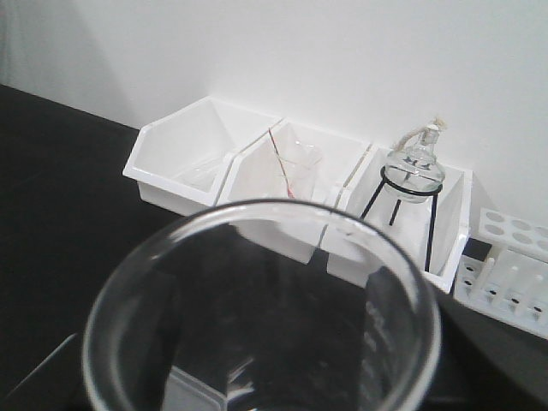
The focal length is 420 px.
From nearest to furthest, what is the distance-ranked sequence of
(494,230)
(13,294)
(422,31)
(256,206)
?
(256,206) < (13,294) < (494,230) < (422,31)

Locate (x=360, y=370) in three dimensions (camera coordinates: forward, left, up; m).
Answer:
(0.113, -0.023, -0.047)

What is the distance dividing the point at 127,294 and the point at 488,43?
621mm

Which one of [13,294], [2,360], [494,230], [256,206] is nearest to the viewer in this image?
[256,206]

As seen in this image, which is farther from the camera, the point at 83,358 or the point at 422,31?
the point at 422,31

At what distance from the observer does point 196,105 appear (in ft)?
2.448

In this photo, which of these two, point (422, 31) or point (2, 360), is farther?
point (422, 31)

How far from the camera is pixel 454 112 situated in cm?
63.0

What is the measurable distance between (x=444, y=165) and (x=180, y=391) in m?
0.637

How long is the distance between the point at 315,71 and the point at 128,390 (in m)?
0.660

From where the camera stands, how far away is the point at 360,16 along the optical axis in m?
0.626

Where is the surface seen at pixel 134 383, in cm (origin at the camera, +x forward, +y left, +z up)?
(8.4, 2.8, -3.8)

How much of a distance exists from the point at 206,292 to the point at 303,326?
0.028 m

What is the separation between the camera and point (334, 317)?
116 mm

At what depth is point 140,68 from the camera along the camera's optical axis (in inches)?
32.52

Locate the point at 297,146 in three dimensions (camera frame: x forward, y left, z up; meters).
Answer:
(0.707, -0.040, 0.078)

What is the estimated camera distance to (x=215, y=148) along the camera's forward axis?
2.613ft

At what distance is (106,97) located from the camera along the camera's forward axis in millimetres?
894

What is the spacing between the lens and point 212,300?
11.4 centimetres

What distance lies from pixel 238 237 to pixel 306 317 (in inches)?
1.17

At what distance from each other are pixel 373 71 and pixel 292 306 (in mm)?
595

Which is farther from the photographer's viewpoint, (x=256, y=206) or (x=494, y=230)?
(x=494, y=230)

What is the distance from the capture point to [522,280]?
54.7 cm
